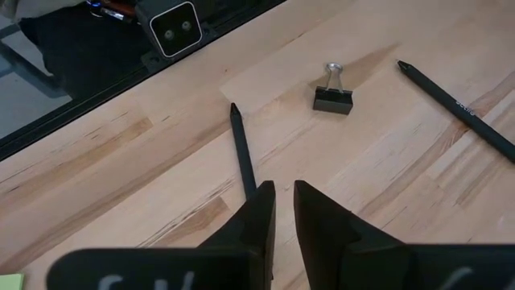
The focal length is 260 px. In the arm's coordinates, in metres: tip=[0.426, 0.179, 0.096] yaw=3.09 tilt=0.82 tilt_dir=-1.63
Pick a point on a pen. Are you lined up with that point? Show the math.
Pen: at (241, 149)
Going straight down, the gripper lands at: (275, 227)
Offset right in the picture ≈ -0.027 m
Offset up in the picture ≈ 0.062 m
Picture right, in the arm's axes = (cos(yaw), sin(yaw)) = (cos(3.09), sin(3.09)) = (-0.999, 0.052)
Picture up, in the arm's axes = (-sin(yaw), cos(yaw)) = (-0.052, -0.999)
Move = offset right × picture right + offset up × picture up = -0.027 × (-0.999, 0.052) + 0.062 × (-0.052, -0.999) = (0.024, -0.063) m
Goal = tip + move = (0.426, 0.179) + (0.024, -0.063) = (0.450, 0.116) m
Length of the move = √(0.024² + (-0.063)²) = 0.067 m
Lined up (within 0.02 m)? 0.067 ≥ 0.02, so no
